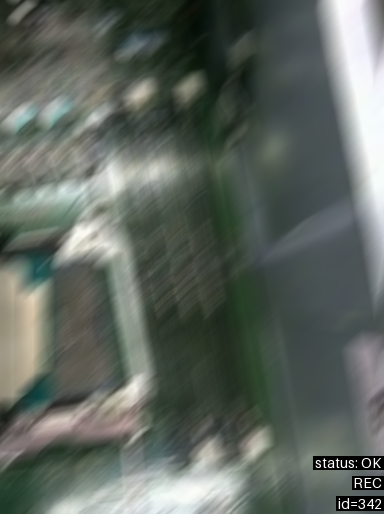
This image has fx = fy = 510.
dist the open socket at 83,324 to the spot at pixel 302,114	5.0 inches
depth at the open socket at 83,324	8.5 inches
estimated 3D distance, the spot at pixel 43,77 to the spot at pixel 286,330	6.0 inches
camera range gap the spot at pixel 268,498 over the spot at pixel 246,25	1.4 inches
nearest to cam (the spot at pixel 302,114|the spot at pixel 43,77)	The spot at pixel 302,114
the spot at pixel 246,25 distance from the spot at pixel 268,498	7.5 inches
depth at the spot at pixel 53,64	9.1 inches
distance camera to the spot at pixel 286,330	7.4 inches
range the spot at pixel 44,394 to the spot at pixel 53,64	5.9 inches
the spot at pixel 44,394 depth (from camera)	6.0 inches
